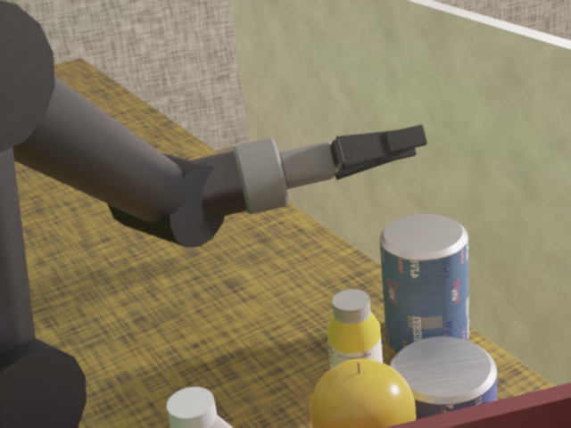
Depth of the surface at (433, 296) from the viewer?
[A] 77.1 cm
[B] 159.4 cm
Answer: A
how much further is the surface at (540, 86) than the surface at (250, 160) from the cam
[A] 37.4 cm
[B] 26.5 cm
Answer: B
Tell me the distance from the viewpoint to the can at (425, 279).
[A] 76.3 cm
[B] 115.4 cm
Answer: A
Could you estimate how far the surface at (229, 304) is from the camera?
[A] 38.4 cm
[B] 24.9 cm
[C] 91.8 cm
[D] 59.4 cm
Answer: C
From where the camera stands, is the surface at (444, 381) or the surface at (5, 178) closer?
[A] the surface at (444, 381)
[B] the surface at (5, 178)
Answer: B
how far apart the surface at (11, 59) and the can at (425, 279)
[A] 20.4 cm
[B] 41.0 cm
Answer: B
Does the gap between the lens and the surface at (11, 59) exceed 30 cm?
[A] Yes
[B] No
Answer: A
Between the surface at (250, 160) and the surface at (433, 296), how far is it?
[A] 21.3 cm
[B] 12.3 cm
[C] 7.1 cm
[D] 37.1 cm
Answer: A
